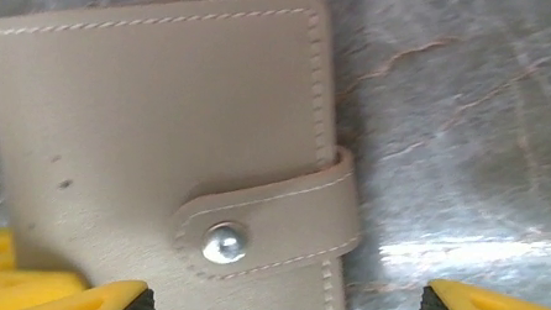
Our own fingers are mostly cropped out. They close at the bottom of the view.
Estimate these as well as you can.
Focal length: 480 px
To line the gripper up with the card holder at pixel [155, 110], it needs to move 29mm to the left.
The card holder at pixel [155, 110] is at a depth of 107mm.
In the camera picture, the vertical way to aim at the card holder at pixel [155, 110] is up.
